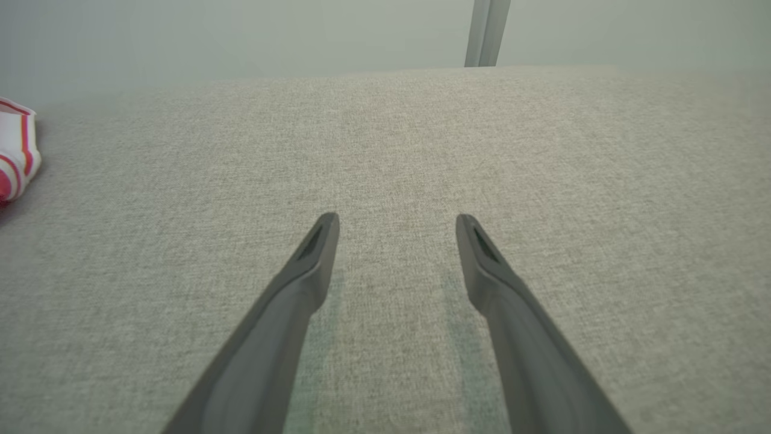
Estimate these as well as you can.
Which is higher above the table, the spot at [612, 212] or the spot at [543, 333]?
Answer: The spot at [543, 333]
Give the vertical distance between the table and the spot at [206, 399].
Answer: 0.047 m
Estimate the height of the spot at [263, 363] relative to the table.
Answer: 0.041 m
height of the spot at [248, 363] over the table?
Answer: 0.043 m
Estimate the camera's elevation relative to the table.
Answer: 0.107 m
